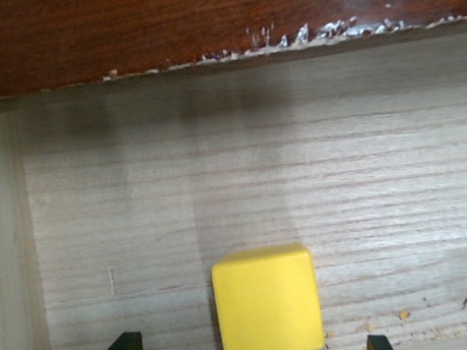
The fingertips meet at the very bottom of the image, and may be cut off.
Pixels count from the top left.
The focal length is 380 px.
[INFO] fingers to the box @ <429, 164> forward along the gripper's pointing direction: 8 cm.
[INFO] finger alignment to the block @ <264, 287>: Right by 0 cm; up by 2 cm.
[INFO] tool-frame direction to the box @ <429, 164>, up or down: Up.
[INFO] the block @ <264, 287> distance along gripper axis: 2 cm.
